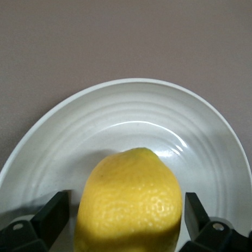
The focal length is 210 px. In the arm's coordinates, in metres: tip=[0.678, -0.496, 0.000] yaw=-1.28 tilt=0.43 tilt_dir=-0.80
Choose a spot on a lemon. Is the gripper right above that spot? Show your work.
Lemon: at (127, 203)
Where the gripper would land: (127, 203)
Offset right in the image ≈ -0.020 m
Offset up in the image ≈ 0.016 m
Image right, in the arm's axes = (cos(yaw), sin(yaw)) = (cos(-1.28), sin(-1.28)) = (0.287, -0.958)
Image up, in the arm's axes = (-sin(yaw), cos(yaw)) = (0.958, 0.287)
Move = offset right · image right + offset up · image up = -0.020 · (0.287, -0.958) + 0.016 · (0.958, 0.287) = (0.010, 0.024) m
Target = tip + move = (0.678, -0.496) + (0.010, 0.024) = (0.688, -0.472) m
Length of the move = √(0.010² + 0.024²) = 0.026 m
Lined up (within 0.02 m)? 0.026 ≥ 0.02, so no
